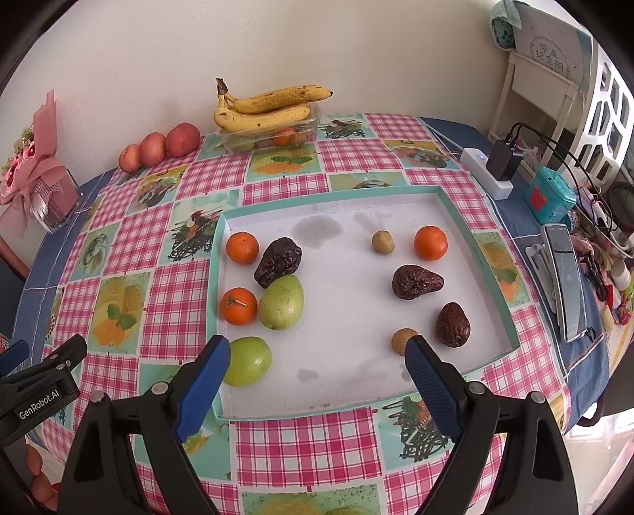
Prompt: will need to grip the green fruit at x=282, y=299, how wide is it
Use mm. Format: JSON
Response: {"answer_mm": 38}

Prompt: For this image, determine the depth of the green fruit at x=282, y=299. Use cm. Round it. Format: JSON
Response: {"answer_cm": 20}

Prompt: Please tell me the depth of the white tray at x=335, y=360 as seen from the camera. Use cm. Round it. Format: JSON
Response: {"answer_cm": 21}

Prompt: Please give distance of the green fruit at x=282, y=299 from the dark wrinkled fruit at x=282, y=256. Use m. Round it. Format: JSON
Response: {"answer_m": 0.05}

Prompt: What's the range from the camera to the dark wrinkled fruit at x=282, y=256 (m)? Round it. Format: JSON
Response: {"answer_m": 0.24}

